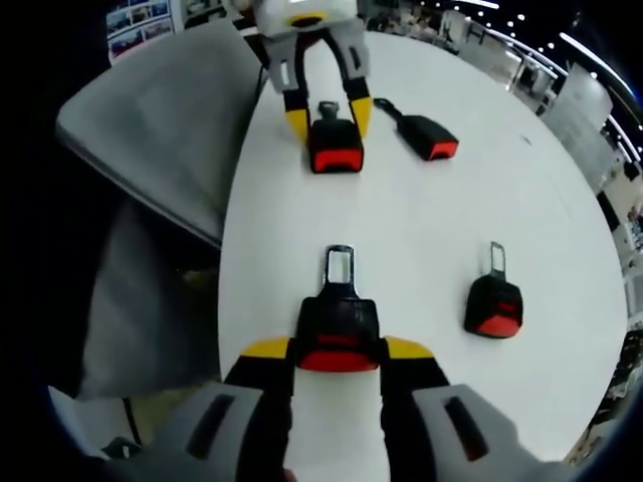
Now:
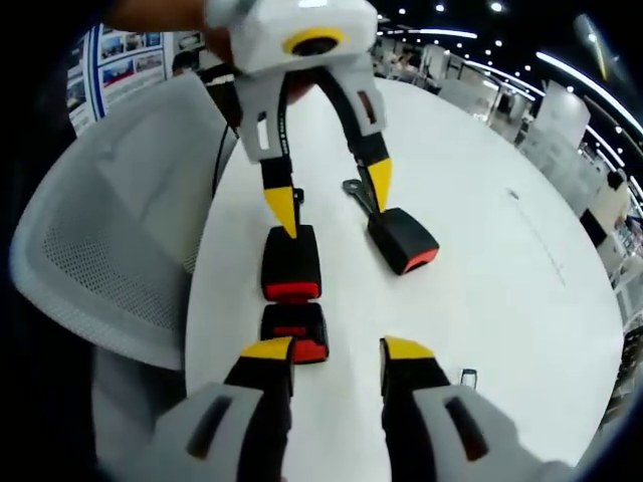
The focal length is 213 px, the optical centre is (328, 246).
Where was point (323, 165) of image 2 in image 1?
hidden
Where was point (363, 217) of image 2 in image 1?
[392, 121]
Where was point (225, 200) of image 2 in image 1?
[266, 110]
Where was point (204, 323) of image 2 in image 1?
[250, 191]
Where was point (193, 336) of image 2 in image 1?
[237, 203]
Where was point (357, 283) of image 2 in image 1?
[391, 162]
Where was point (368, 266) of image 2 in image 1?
[399, 152]
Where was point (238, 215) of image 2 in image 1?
[280, 118]
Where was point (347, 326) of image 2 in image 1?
[385, 190]
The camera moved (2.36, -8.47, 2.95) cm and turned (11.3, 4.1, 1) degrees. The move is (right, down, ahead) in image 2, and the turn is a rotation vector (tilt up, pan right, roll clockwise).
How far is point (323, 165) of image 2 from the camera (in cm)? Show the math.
Same point in image 1: hidden, so can't triangulate
Depth: about 32.1 cm
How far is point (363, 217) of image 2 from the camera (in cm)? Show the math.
Same point in image 1: (392, 121)
Lens distortion: too large to triangulate
Depth: about 25.5 cm
